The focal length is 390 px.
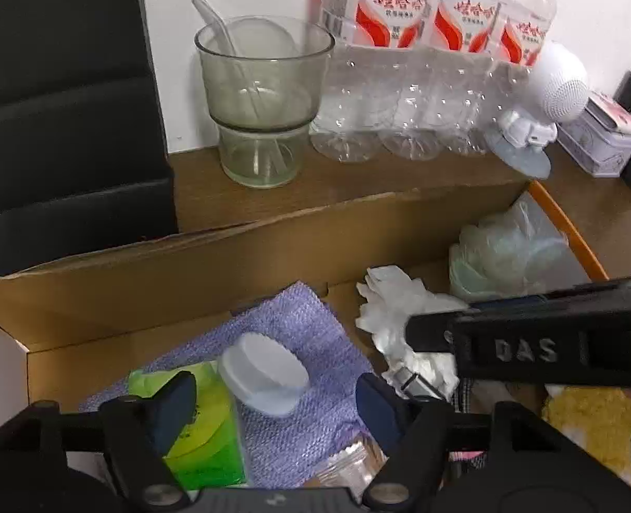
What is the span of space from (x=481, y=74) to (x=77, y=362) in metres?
0.35

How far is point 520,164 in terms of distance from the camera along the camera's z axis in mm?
351

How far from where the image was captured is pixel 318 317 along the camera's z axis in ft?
0.65

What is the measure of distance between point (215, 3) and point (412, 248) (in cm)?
20.9

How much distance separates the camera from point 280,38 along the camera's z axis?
0.810 ft

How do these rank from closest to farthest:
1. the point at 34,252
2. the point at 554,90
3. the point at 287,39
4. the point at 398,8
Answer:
the point at 34,252
the point at 398,8
the point at 287,39
the point at 554,90

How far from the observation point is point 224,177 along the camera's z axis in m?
0.29

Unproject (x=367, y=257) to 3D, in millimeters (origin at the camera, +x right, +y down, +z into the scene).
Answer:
(29, 0, 214)

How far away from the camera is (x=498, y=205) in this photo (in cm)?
22.0

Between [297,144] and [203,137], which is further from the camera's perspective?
[203,137]

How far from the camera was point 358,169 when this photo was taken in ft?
1.03

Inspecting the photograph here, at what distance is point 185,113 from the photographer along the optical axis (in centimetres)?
27.5

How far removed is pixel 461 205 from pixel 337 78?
0.12 m

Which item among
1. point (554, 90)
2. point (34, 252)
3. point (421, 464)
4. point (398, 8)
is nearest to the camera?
point (421, 464)

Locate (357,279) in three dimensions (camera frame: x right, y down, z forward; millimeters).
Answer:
(25, 13, 229)

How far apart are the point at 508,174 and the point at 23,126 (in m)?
0.38

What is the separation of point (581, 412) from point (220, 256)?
0.622 ft

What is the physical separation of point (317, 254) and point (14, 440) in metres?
0.16

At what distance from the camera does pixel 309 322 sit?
0.641 feet

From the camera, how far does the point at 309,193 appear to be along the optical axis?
28.9cm

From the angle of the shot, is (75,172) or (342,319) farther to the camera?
(342,319)

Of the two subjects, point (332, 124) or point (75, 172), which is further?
point (332, 124)

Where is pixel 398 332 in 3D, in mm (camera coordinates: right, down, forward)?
(42, 38, 190)
